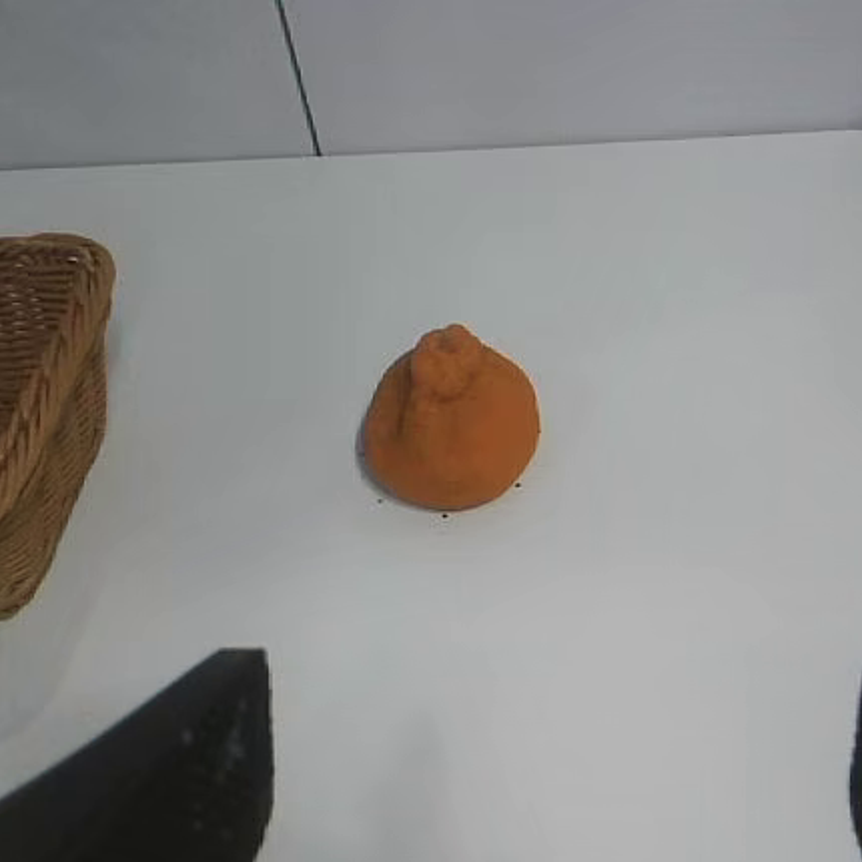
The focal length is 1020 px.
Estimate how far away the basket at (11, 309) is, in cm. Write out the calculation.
True span ≈ 17.3 cm
Edges: (15, 239), (15, 610)
Span in pixels = 610 − 239 = 371 px
Depth = focal length × true span / span in pixels = 1020 × 17.3 / 371 = 47.6 cm
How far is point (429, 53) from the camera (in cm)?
65.4
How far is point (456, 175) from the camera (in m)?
0.68
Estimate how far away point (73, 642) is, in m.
0.43
